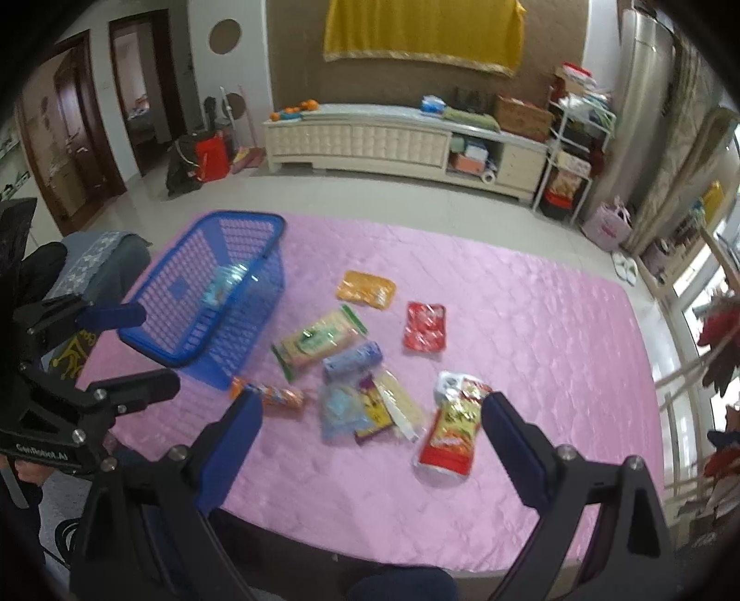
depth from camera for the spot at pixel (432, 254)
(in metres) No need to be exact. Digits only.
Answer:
0.51
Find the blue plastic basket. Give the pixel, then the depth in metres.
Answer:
(259, 222), 0.39 meters
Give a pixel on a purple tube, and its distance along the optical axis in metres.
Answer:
(354, 361), 0.36 meters
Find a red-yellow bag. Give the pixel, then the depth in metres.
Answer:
(456, 430), 0.31 meters
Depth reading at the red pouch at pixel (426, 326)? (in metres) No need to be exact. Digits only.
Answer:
0.41
